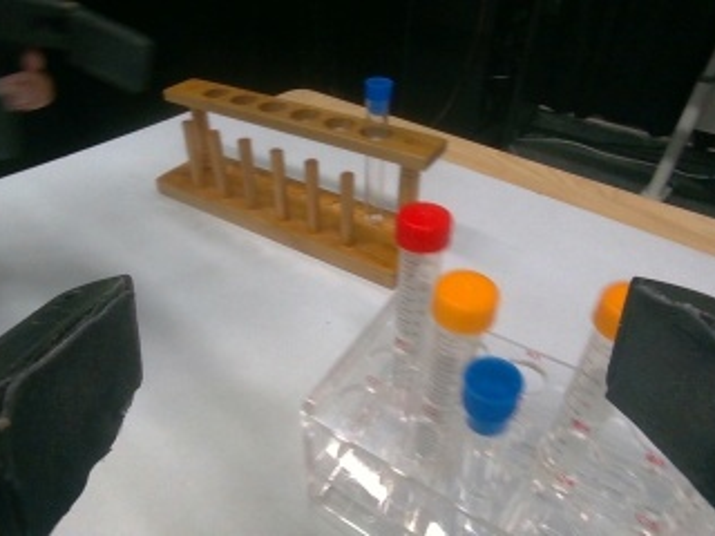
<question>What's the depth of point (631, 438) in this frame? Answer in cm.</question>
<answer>17.7 centimeters.</answer>
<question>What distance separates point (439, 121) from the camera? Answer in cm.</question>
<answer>165.3 centimeters.</answer>
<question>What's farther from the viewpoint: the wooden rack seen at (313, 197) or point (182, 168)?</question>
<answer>Point (182, 168).</answer>
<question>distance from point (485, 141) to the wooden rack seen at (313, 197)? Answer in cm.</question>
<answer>152.6 centimeters.</answer>
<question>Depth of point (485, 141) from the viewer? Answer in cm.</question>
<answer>173.7 centimeters.</answer>
